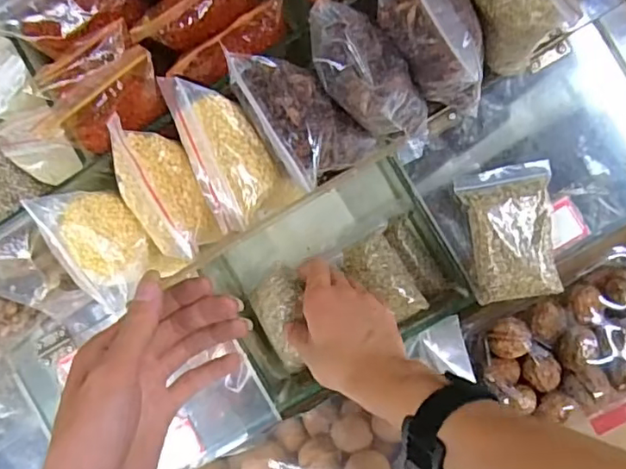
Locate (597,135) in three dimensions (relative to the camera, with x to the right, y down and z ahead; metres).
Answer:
(0.274, -0.095, 0.553)

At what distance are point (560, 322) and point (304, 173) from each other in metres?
0.259

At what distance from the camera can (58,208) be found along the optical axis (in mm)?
430

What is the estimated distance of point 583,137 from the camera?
55.4cm

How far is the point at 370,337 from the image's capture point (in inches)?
17.18

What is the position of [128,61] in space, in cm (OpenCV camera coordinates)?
(-12.3, -11.5, 38.3)

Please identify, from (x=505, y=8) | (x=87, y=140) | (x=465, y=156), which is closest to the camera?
(x=505, y=8)

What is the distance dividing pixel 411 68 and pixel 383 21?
4.0 cm

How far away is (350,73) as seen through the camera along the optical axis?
1.323ft

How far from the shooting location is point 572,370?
0.480 metres

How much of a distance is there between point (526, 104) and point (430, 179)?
0.119m

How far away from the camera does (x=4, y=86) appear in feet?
1.481

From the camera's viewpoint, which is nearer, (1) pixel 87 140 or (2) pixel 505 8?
(2) pixel 505 8

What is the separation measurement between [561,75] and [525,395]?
313 mm

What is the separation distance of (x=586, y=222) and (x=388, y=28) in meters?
0.234

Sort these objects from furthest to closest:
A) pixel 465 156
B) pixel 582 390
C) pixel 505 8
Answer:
pixel 465 156 > pixel 582 390 > pixel 505 8

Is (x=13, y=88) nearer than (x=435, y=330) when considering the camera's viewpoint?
Yes

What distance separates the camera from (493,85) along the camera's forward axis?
0.562m

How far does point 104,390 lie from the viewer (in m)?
0.316

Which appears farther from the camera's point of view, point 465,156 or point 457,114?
point 465,156

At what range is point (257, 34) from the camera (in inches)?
16.01

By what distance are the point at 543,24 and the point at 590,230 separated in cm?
18.5

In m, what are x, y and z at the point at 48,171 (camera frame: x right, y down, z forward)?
(-0.217, -0.051, 0.472)
